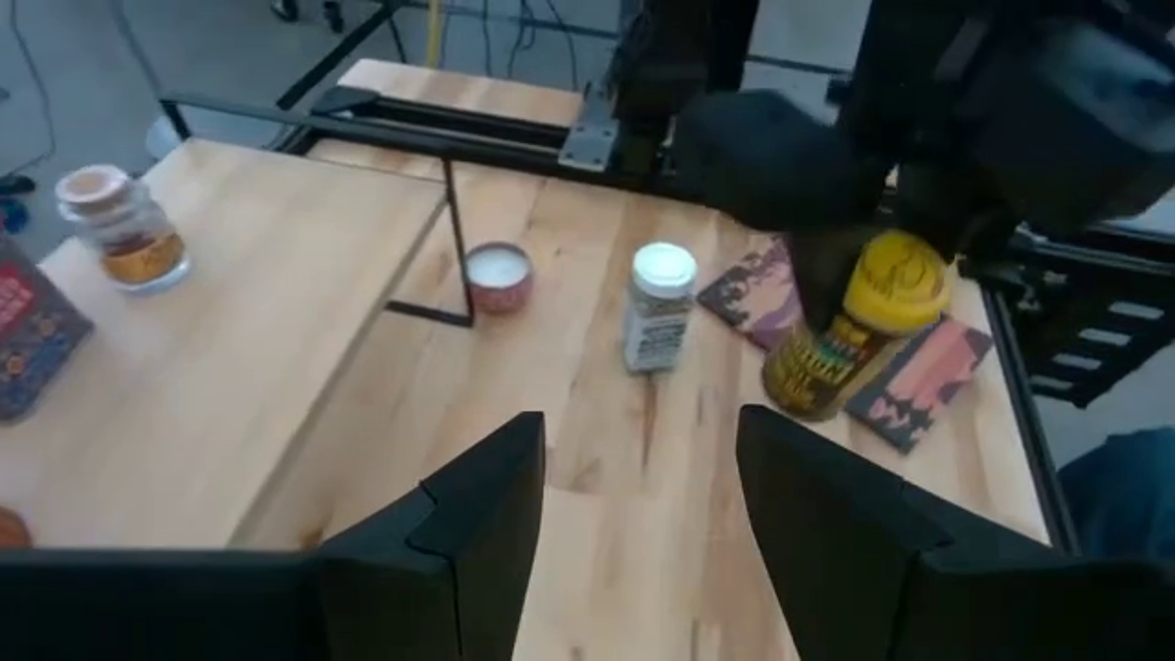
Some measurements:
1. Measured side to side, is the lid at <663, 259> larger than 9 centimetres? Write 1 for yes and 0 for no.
0
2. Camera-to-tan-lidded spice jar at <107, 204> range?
I'd estimate 29.2 centimetres.
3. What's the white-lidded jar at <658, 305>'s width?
About 4.7 centimetres across.
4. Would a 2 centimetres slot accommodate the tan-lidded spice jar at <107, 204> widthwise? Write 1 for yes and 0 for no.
0
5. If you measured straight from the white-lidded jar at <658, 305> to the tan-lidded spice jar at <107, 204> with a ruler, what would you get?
~32.1 centimetres
